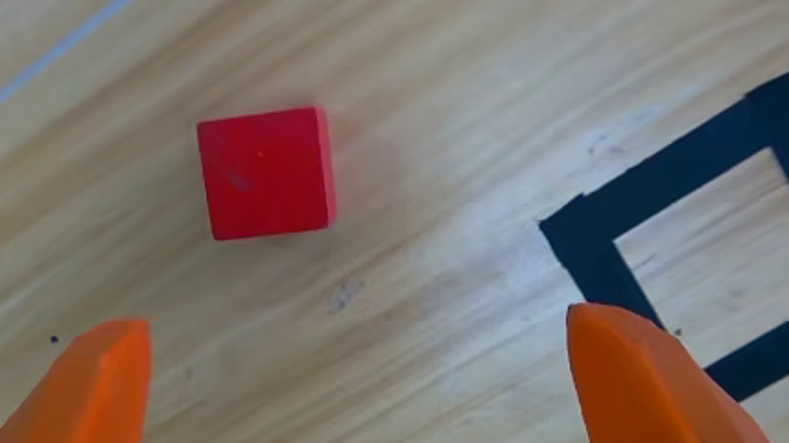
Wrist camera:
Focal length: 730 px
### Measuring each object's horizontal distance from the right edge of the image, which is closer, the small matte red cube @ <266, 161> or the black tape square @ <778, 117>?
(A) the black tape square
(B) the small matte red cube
(A) the black tape square

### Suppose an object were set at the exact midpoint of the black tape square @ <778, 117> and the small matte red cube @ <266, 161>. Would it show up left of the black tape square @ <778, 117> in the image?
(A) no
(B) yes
(B) yes

